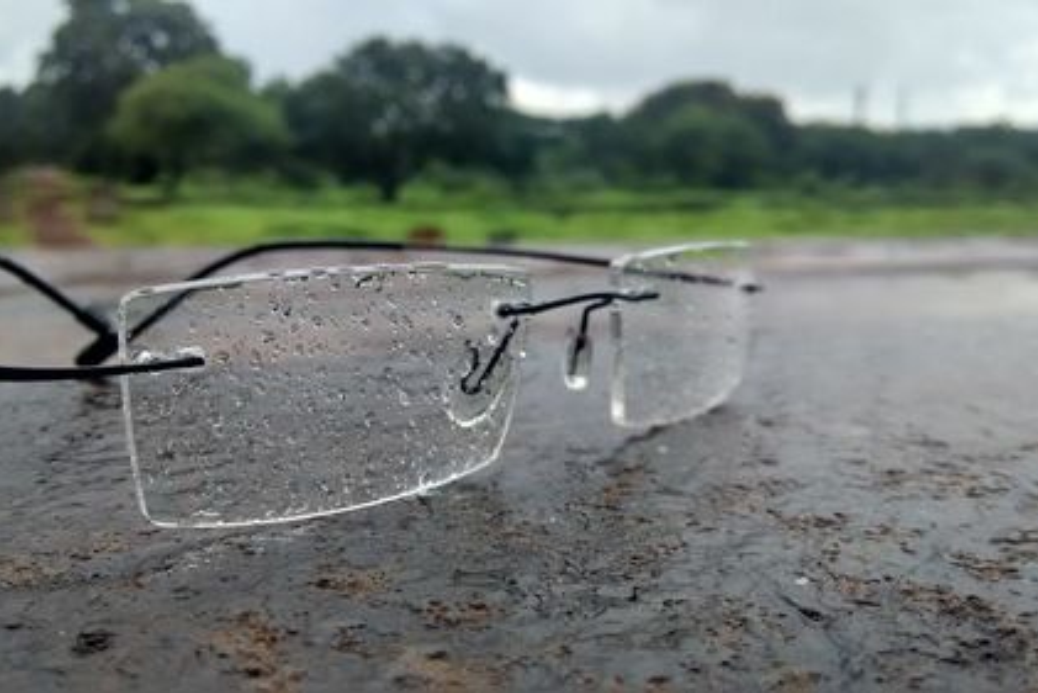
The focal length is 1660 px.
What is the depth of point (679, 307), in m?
0.25
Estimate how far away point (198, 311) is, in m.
0.19
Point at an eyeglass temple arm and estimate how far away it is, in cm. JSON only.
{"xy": [383, 245], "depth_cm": 27.1}
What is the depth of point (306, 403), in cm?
19.2
